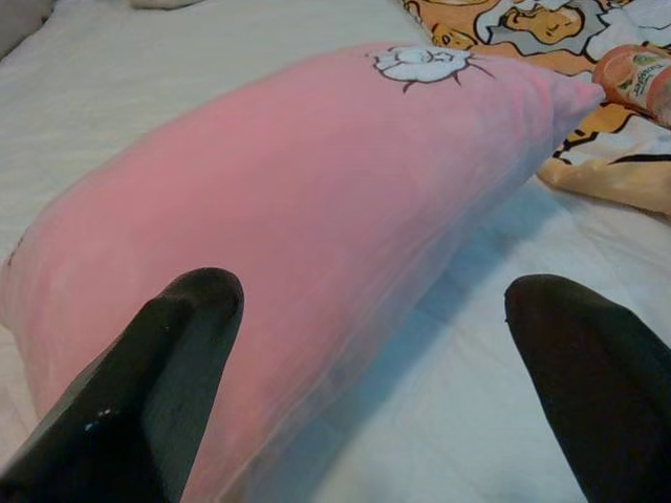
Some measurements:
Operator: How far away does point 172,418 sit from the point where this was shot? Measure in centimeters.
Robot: 6.7 cm
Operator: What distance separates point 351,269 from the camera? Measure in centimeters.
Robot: 21.9 cm
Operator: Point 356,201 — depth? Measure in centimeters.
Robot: 22.9 cm
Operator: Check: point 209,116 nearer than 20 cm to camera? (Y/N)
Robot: N
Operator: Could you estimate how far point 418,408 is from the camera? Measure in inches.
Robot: 11.1 in
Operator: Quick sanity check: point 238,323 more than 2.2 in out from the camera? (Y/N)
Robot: Y
